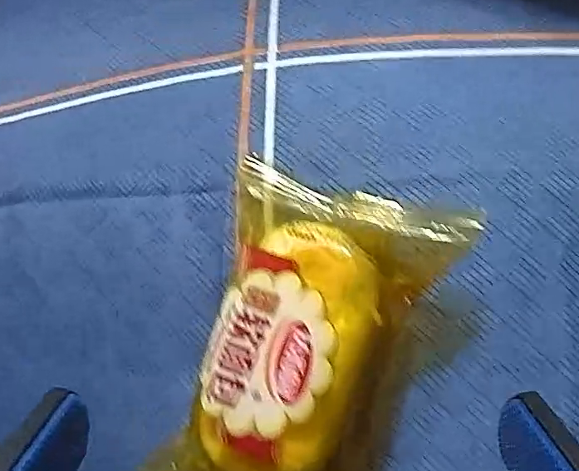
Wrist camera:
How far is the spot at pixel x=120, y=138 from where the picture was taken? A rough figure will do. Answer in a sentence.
The spot at pixel x=120, y=138 is at a depth of 8 in.
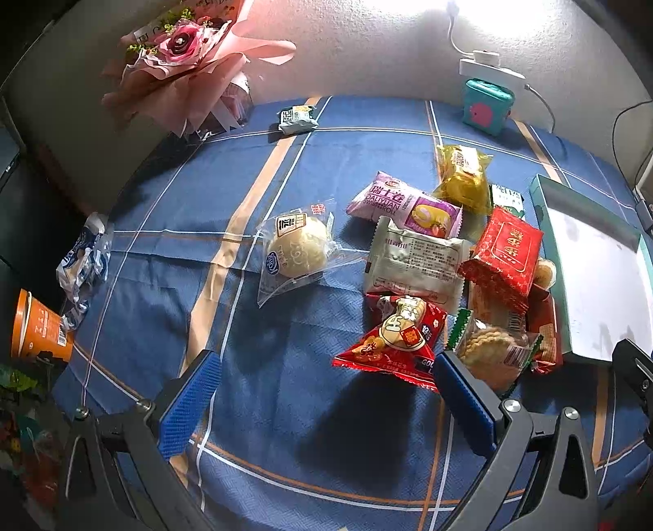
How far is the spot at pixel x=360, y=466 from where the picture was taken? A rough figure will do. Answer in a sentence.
The spot at pixel x=360, y=466 is at a depth of 6 in.
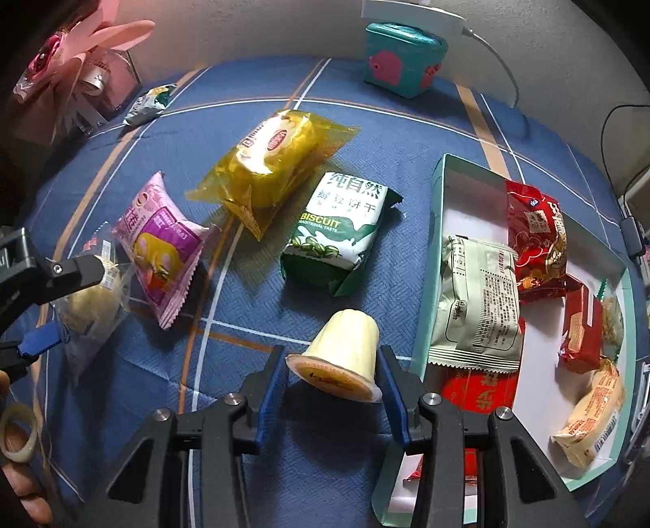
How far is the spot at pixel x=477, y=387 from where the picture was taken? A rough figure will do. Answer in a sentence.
The spot at pixel x=477, y=387 is at a depth of 5 in.
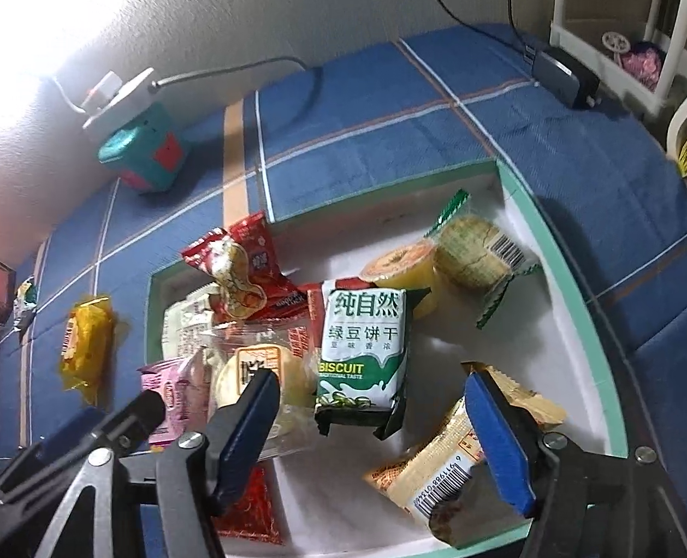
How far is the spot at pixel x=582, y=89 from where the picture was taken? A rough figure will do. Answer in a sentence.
The spot at pixel x=582, y=89 is at a depth of 9 in.
